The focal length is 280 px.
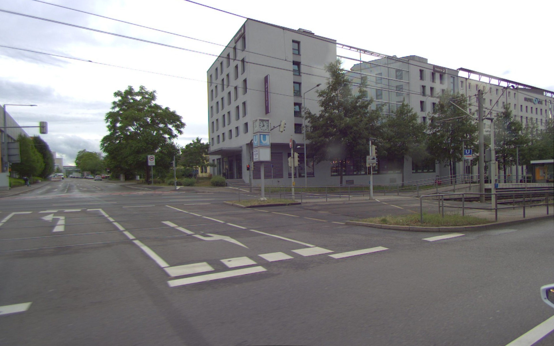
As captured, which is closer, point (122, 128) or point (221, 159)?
point (122, 128)

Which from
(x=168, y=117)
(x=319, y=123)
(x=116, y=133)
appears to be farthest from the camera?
(x=168, y=117)

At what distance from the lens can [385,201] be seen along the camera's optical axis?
663 inches

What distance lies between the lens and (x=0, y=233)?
7.53 metres

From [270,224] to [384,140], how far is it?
37.3m

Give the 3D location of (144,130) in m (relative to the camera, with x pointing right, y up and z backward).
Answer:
(-18.61, 5.92, -39.41)

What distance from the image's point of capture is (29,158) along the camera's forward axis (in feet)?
192

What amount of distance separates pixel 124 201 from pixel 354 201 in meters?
13.5

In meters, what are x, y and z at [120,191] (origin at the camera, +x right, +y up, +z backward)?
(-14.64, -1.42, -26.24)

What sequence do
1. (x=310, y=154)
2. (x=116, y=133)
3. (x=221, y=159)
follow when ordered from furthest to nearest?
1. (x=221, y=159)
2. (x=116, y=133)
3. (x=310, y=154)

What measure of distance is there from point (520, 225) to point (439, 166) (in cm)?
5667

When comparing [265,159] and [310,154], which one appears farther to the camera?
[310,154]

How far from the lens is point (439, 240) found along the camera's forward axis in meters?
6.64

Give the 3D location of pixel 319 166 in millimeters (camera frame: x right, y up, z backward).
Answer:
(6346, 1351, -44677)

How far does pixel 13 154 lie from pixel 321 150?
38.8m

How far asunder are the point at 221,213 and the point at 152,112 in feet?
111

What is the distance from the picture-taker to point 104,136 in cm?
4028

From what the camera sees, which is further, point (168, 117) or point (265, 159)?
point (168, 117)

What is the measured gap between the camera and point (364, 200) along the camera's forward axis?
1767 centimetres

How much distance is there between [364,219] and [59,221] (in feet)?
33.4

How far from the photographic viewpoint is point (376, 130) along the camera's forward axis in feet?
121

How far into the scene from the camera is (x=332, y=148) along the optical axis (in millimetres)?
34825

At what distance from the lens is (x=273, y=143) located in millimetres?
40817
